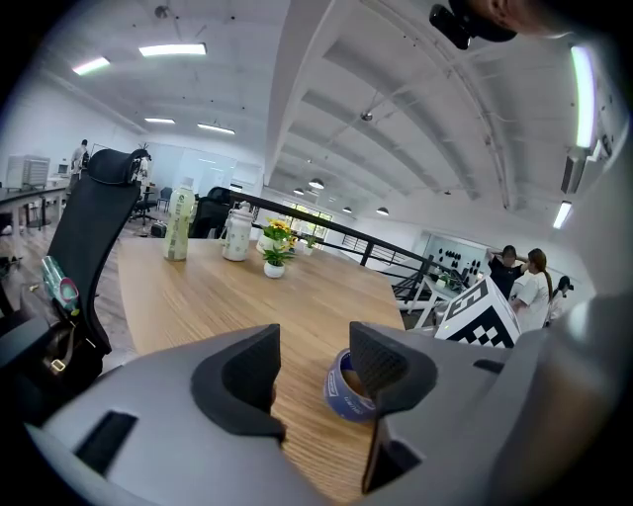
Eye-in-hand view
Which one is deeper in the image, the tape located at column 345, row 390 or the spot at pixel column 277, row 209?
the spot at pixel column 277, row 209

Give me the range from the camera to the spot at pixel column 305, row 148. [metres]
4.496 metres

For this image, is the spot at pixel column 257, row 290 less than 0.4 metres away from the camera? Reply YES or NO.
YES

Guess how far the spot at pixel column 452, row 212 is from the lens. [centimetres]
415.1 centimetres

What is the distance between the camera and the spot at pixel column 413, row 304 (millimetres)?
2337 millimetres

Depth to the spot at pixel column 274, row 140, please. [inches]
86.8 inches

